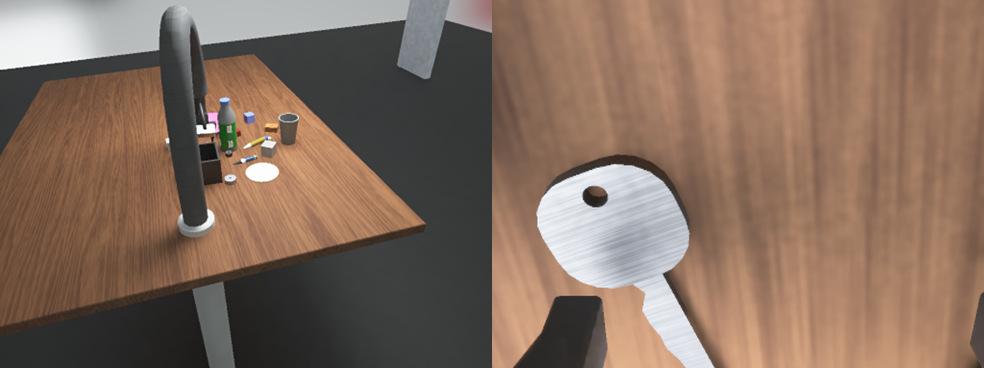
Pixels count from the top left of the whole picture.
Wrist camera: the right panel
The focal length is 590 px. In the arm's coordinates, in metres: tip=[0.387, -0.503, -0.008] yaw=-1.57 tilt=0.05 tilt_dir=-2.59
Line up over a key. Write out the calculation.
Key: at (630, 247)
Where the gripper would land: (778, 253)
Error right in the picture ≈ -0.025 m
Error up in the picture ≈ 0.004 m
Picture right, in the arm's axes = (cos(yaw), sin(yaw)) = (cos(-1.57), sin(-1.57)) = (0.001, -1.000)
Picture up, in the arm's axes = (-sin(yaw), cos(yaw)) = (1.000, 0.001)
Move = error right * picture right + error up * picture up = -0.025 * (0.001, -1.000) + 0.004 * (1.000, 0.001) = (0.004, 0.025) m
Goal = tip + move = (0.387, -0.503) + (0.004, 0.025) = (0.391, -0.478) m
Distance to move = sqrt(0.004^2 + 0.025^2) = 0.025 m
Already lined up (within 0.02 m)? 0.025 >= 0.02, so no
